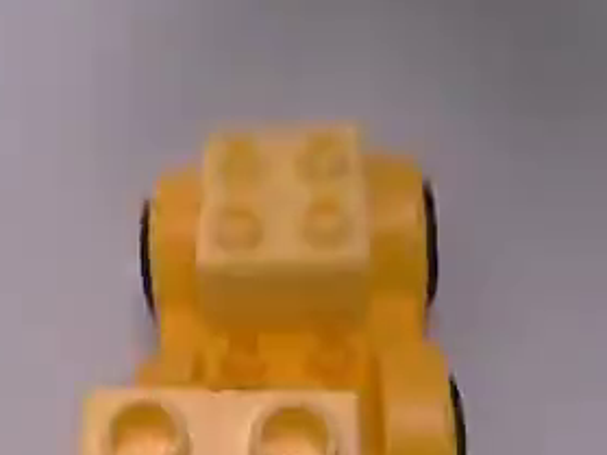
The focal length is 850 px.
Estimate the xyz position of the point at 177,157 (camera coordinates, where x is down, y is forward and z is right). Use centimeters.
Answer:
(-1.8, 22.8, -3.4)

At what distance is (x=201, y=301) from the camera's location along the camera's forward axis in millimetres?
159

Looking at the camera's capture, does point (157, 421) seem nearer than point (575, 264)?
Yes

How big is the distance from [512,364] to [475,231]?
0.037 meters

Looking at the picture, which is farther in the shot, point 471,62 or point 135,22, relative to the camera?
point 135,22

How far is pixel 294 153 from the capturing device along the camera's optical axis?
0.171 m

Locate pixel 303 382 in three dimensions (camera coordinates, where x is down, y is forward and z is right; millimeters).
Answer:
(28, 153, 0)

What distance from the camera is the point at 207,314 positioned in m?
0.159

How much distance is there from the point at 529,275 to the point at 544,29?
0.089 metres

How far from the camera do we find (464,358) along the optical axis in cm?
18.4

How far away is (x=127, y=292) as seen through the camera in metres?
0.199

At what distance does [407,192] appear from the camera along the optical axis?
174 mm

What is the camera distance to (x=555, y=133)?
228mm

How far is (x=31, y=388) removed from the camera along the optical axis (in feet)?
0.597

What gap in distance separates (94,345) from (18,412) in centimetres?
2.3

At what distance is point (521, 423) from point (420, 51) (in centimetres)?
11.9

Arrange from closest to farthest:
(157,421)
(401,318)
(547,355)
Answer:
(157,421) → (401,318) → (547,355)

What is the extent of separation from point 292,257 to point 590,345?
7.2 cm

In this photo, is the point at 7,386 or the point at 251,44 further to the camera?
the point at 251,44

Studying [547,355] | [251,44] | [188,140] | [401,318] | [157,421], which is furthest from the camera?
[251,44]

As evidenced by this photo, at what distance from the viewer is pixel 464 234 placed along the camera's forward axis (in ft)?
0.680

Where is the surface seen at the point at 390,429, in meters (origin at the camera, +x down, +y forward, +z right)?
(0.034, 0.140, 0.014)

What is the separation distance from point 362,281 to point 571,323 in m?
0.059
